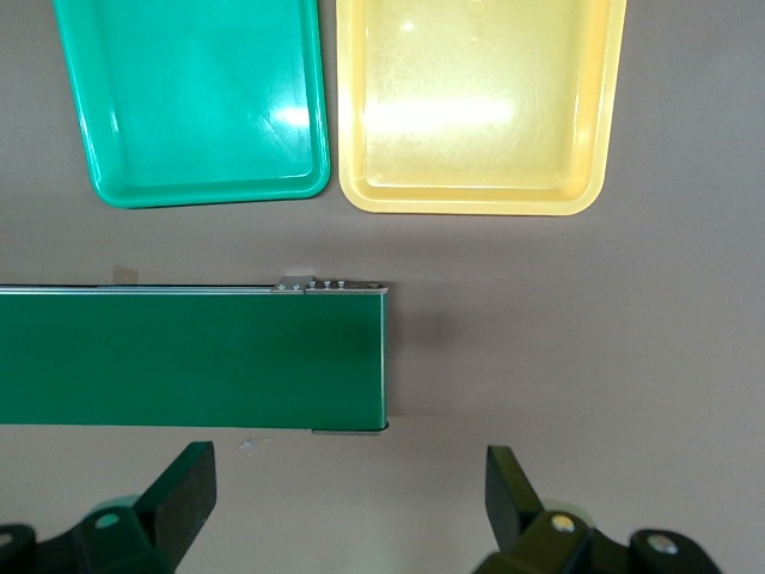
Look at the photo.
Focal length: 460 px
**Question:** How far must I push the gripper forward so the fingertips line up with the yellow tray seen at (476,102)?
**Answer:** 33.1 cm

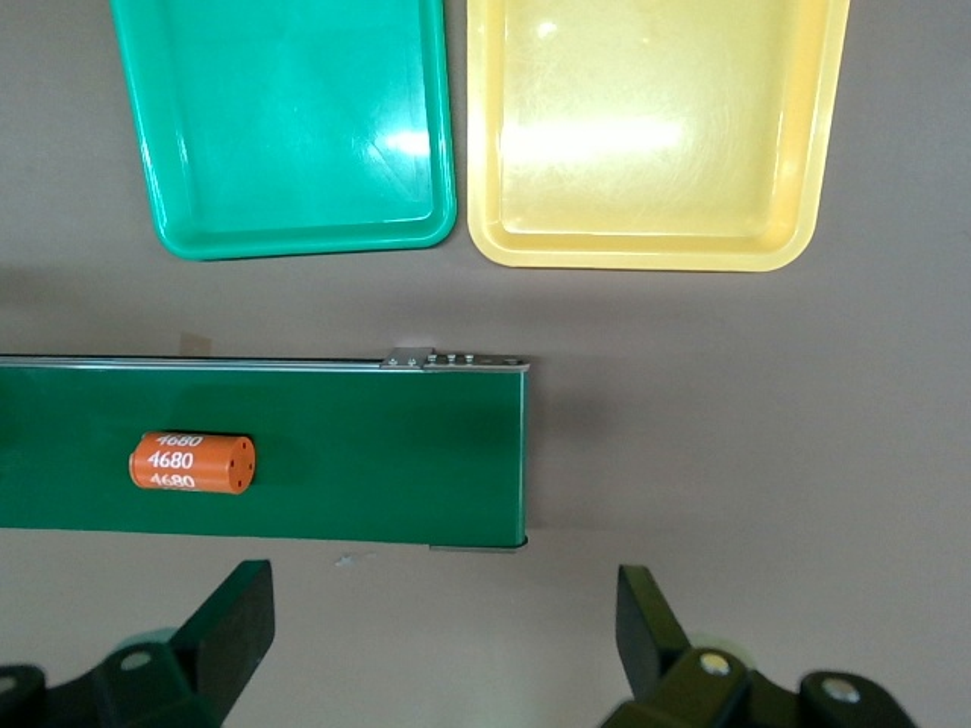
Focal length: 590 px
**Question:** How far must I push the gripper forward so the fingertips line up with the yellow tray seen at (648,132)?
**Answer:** 31.9 cm

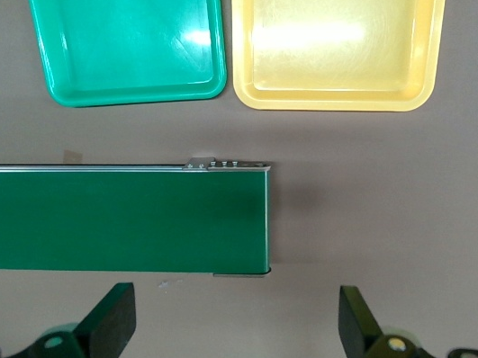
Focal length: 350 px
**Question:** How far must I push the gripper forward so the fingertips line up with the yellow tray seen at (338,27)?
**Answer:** 32.8 cm

